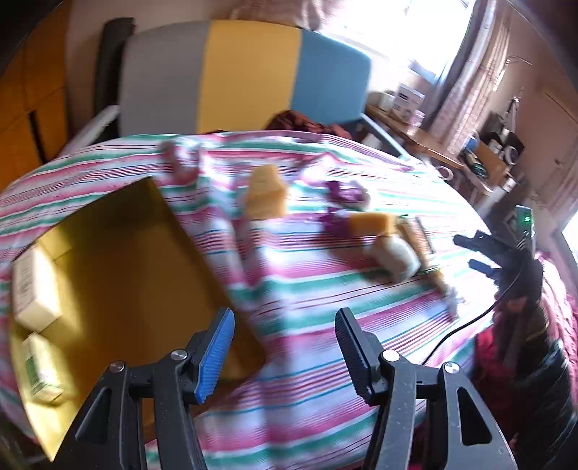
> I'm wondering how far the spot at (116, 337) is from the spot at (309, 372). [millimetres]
210mm
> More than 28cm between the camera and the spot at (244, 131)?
yes
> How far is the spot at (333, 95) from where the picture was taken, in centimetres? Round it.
80cm
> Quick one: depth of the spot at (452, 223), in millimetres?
485mm
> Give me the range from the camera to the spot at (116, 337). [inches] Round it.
7in
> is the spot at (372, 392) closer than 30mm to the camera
no
